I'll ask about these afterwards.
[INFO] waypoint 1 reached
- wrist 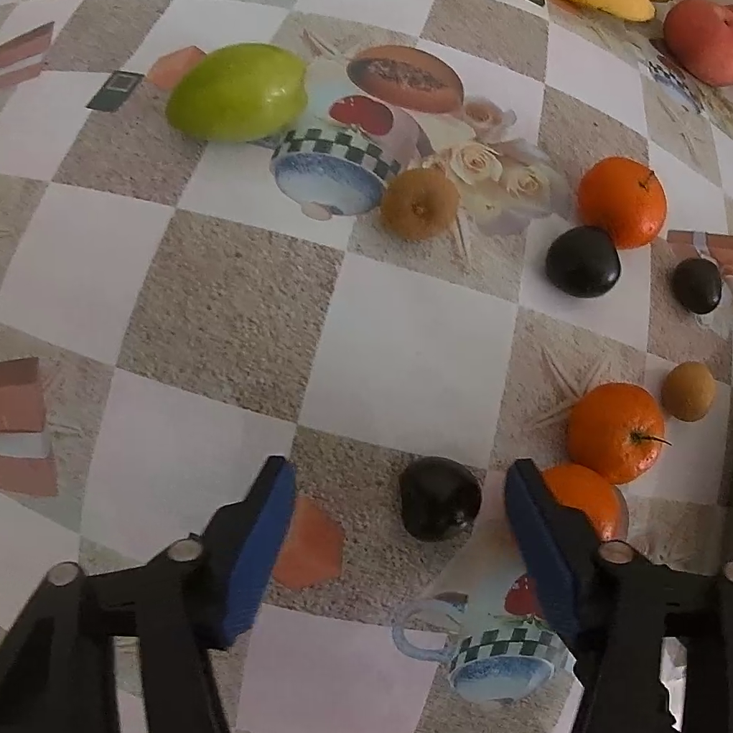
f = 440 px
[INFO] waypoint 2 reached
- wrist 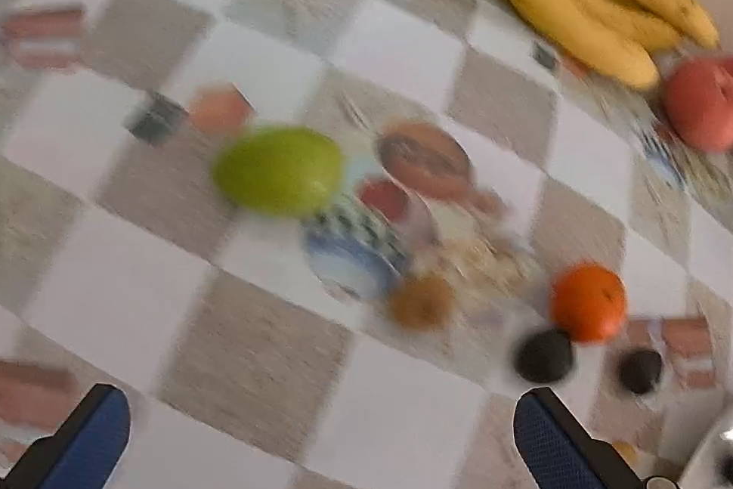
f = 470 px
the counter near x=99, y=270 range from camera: 186 millimetres
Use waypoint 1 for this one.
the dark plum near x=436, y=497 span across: 25 millimetres
